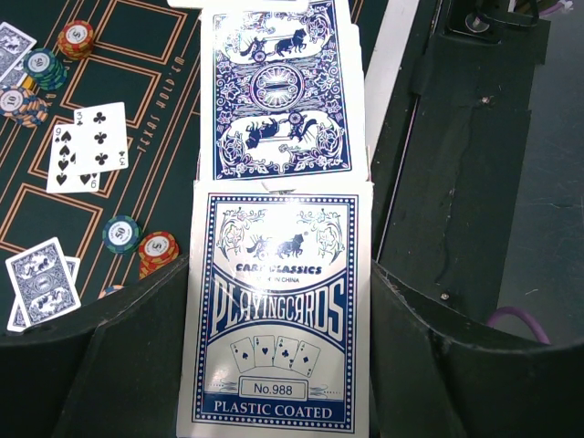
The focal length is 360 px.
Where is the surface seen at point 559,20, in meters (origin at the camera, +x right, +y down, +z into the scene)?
(0.343, -0.258, 0.452)

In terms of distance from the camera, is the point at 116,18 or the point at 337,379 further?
the point at 116,18

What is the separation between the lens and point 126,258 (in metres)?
0.403

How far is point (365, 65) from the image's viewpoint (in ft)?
1.464

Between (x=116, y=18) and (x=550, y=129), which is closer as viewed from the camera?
(x=550, y=129)

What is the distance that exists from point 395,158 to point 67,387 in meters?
0.414

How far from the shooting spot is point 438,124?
42.9 centimetres

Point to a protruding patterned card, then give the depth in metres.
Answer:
(274, 99), 0.142 metres

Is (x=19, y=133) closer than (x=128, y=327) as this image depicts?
No

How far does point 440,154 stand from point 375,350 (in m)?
0.362

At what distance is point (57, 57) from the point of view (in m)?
0.457

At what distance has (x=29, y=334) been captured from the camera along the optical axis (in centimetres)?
6.8

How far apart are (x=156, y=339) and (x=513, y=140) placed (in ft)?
1.509

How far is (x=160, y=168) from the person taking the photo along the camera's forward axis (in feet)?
1.390

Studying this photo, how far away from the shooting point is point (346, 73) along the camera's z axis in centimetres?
14.1

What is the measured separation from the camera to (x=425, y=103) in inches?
17.17

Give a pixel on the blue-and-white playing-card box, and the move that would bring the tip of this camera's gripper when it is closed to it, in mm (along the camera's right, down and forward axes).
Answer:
(277, 338), offset (1, 22, -28)

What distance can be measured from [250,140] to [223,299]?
61 millimetres

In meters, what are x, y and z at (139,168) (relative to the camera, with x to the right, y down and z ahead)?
(-0.179, -0.065, 0.424)
